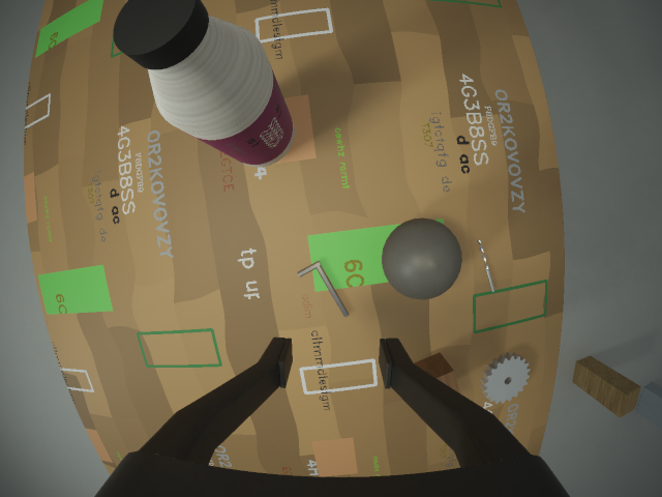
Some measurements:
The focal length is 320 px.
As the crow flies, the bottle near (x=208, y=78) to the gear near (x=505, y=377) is 322 millimeters.
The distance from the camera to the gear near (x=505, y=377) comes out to 260 millimeters.
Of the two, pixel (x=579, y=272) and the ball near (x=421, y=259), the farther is pixel (x=579, y=272).
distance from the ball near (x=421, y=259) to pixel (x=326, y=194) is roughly 94 millimeters
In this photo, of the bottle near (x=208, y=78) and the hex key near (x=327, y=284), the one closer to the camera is the bottle.
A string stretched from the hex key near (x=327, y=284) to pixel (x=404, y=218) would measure 81 millimeters.
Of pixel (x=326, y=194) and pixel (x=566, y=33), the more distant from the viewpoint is pixel (x=566, y=33).
